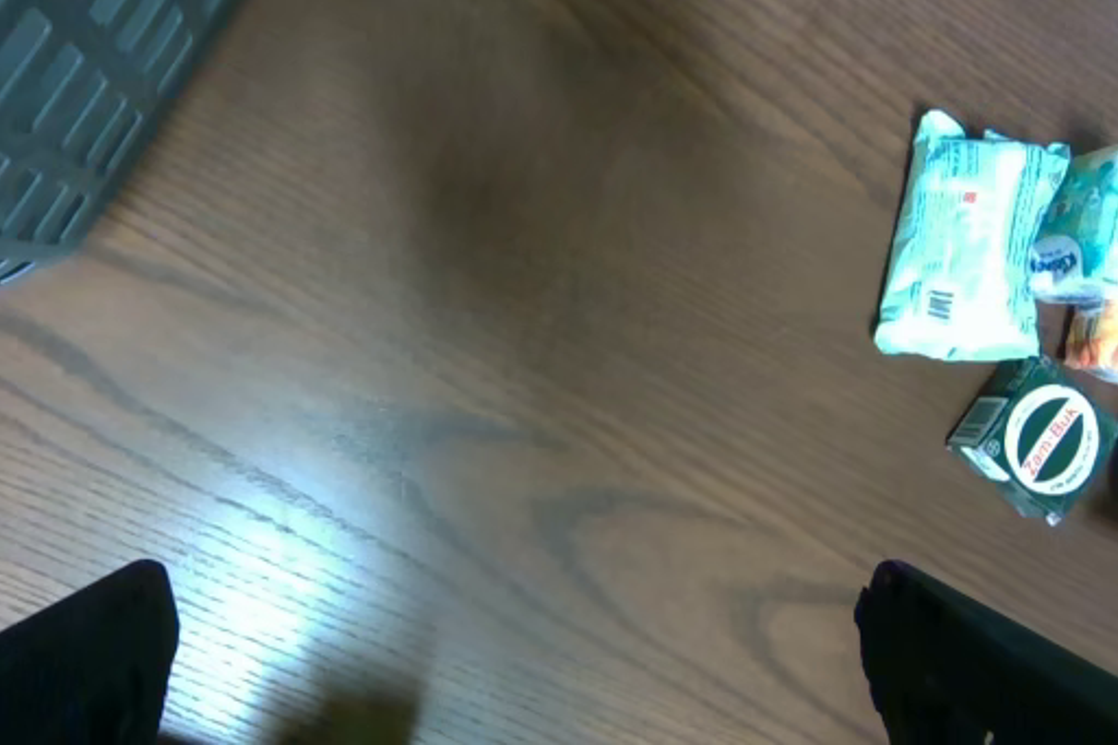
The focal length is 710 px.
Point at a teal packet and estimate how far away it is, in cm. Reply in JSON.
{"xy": [1086, 256], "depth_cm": 33.6}
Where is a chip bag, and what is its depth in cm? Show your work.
Pixel: (983, 180)
Opposite edges: (953, 359), (997, 136)
Apparent span = sqrt((997 - 953)**2 + (359 - 136)**2) = 227 px
Actual span ~ 11.1 cm
Depth = focal length * actual span / apparent span = 710 * 11.1 / 227 = 34.7 cm
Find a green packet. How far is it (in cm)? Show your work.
Pixel: (1033, 438)
Opposite edges: (985, 389), (1086, 482)
Apparent span = sqrt((1086 - 985)**2 + (482 - 389)**2) = 137 px
Actual span ~ 6.8 cm
Depth = focal length * actual span / apparent span = 710 * 6.8 / 137 = 35.2 cm
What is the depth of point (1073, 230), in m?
0.343
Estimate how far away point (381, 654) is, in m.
0.333
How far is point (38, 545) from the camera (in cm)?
31.0
